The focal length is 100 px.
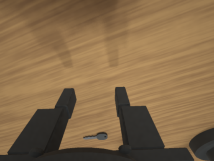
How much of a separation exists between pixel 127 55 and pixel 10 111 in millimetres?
183

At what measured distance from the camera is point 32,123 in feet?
0.212

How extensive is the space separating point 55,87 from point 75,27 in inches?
3.05

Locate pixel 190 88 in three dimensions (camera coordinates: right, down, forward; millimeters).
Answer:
(110, 11, 136)

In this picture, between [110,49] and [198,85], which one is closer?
[110,49]

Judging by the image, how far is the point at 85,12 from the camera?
89 mm

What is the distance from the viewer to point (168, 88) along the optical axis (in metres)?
0.135

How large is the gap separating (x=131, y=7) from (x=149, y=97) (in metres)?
0.108

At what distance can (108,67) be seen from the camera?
117mm

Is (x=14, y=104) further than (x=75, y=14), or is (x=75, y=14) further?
(x=14, y=104)

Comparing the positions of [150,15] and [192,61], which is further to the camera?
[192,61]

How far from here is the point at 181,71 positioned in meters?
0.122

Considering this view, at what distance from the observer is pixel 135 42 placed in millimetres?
103

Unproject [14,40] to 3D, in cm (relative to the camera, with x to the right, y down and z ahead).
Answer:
(-9.0, -3.9, 9.9)

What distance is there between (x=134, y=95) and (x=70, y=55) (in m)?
0.094

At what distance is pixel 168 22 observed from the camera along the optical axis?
3.71 inches

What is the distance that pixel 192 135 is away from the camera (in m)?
0.195
